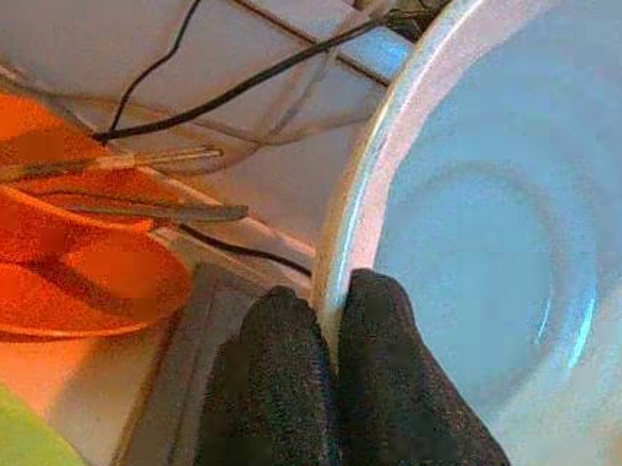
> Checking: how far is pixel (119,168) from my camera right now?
Roughly 41 cm
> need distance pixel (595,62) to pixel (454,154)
Roughly 4 cm
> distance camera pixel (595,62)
Roughly 14 cm
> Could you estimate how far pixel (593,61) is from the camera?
Roughly 14 cm
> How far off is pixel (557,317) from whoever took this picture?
Roughly 17 cm
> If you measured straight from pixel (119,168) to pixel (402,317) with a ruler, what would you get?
Roughly 36 cm
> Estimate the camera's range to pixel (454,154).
Roughly 14 cm
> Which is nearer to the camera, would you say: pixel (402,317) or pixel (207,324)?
Pixel (402,317)
